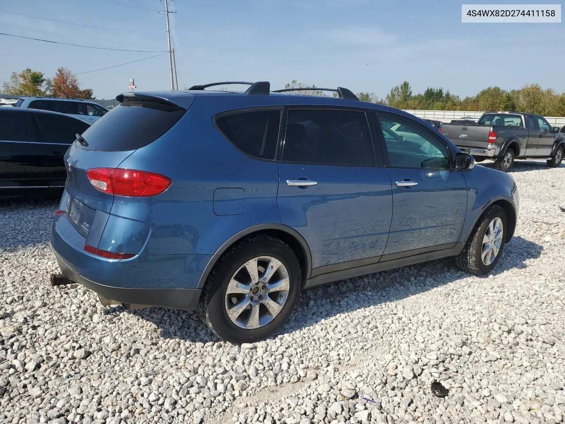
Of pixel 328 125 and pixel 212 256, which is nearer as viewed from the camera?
pixel 212 256

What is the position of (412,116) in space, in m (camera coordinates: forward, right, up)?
(4.22, 1.25, 0.91)

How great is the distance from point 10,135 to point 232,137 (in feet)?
17.1

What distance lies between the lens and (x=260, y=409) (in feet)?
8.58

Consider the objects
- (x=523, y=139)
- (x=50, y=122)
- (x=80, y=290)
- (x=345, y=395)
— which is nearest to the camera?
(x=345, y=395)

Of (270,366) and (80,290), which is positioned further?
(80,290)

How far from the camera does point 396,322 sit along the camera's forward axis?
3727 millimetres

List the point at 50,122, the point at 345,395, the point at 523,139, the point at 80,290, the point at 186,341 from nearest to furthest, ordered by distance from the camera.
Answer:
the point at 345,395, the point at 186,341, the point at 80,290, the point at 50,122, the point at 523,139

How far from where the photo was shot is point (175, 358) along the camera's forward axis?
3061 mm

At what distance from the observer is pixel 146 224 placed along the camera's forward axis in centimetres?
264

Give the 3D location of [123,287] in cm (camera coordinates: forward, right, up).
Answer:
(274, -99, -47)

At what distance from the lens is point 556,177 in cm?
1334

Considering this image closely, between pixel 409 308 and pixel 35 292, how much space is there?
3.35 metres

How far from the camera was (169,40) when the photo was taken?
1891 inches

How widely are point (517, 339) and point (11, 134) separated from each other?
278 inches

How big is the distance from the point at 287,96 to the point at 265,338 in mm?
1890

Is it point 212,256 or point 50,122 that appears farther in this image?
point 50,122

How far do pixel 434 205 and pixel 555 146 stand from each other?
1466 centimetres

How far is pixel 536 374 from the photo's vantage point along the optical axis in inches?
121

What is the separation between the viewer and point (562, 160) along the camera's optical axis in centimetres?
1809

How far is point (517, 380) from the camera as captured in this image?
9.81 ft

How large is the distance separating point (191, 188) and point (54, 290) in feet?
6.79

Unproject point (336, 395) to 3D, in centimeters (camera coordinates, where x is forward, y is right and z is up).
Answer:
(277, 34, -115)
